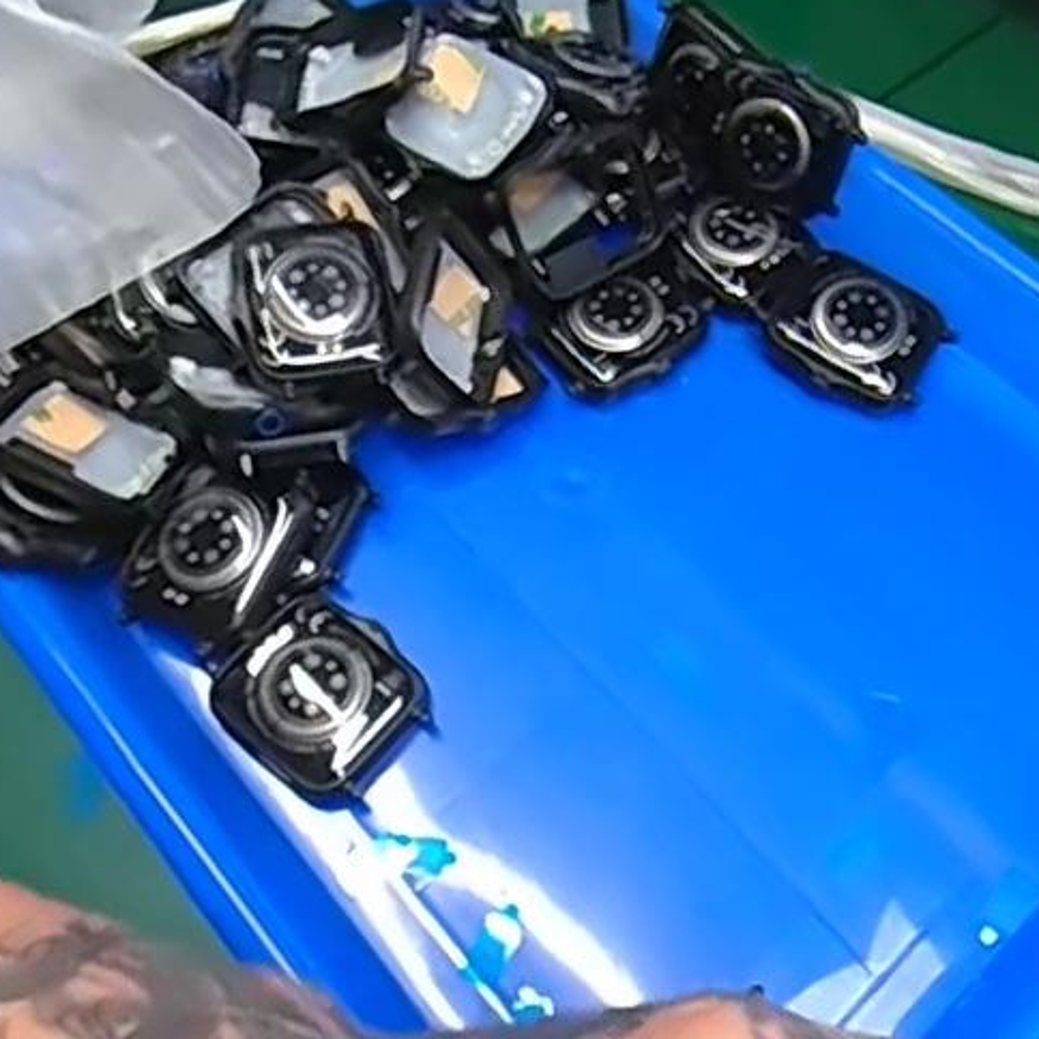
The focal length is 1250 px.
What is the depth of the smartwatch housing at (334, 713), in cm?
28.8
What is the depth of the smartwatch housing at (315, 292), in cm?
30.3
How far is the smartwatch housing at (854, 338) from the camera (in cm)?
33.7
